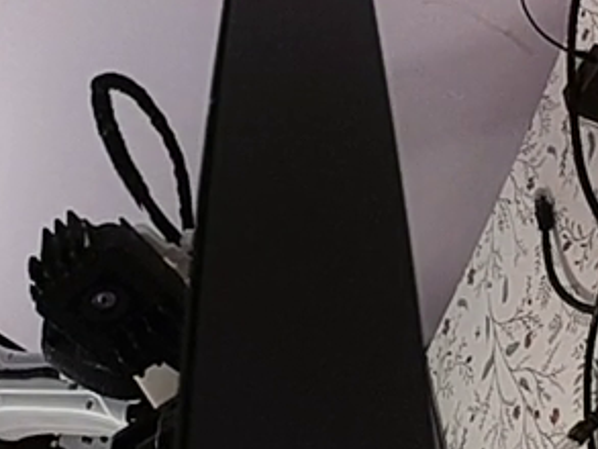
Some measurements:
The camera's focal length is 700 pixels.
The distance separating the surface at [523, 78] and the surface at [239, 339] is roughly 65 cm.
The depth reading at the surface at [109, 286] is 20 cm.
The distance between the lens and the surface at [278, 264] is 8 cm.
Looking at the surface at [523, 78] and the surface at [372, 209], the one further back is the surface at [523, 78].
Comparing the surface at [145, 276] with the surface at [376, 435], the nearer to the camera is the surface at [376, 435].
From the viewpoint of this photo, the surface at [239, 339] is 7 cm away.
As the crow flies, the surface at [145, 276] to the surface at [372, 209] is 13 cm.
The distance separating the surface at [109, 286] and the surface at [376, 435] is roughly 15 cm.
